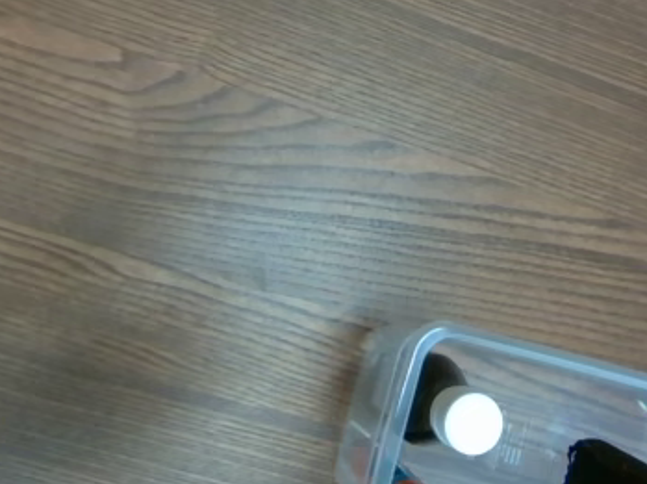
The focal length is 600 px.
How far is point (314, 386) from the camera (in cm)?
39.1
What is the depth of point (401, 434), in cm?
30.0
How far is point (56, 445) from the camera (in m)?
0.362
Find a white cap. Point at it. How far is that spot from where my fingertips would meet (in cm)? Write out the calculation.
Where the fingertips would meet: at (269, 461), depth ≈ 9.5 cm
White cap: at (464, 412), depth ≈ 28.6 cm
Ahead = object depth - fingertip depth = 28.6 - 9.5 = 19.1 cm
Right of the fingertips ≈ 9.1 cm
Down from the fingertips ≈ 4.4 cm
Straight-line distance = √(ahead² + right² + down²) = √(19.1² + 9.1² + 4.4²) = 21.6 cm
